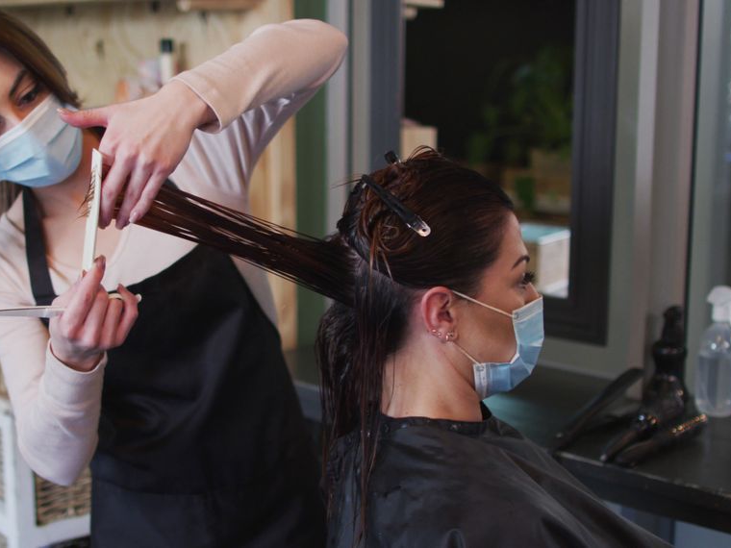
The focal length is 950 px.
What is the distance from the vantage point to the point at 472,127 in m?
2.74

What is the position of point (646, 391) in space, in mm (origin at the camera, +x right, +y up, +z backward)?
(550, -231, -1888)

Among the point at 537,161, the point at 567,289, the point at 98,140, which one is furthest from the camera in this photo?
the point at 537,161

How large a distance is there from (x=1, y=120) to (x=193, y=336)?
44 centimetres

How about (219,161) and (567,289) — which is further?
(567,289)

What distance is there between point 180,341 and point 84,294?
0.45 metres

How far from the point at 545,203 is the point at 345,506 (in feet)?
4.48

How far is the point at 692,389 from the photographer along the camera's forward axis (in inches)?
80.8

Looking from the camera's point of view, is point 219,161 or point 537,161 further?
point 537,161

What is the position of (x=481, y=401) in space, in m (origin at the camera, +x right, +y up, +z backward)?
(0.17, -0.19, -1.39)

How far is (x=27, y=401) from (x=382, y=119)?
1.30 meters

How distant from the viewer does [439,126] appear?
2545 mm

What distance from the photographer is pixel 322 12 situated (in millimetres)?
2431

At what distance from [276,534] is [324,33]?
81 cm

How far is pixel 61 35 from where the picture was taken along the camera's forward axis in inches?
112

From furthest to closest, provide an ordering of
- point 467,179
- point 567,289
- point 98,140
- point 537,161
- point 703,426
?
point 537,161
point 567,289
point 703,426
point 98,140
point 467,179

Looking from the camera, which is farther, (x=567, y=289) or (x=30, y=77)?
(x=567, y=289)

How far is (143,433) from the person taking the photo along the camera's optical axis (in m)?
1.50

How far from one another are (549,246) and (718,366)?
0.48m

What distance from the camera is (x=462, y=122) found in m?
2.69

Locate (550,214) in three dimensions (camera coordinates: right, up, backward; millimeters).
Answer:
(461, 148, -2392)

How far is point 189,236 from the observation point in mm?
1205

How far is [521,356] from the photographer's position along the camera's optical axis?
1320mm
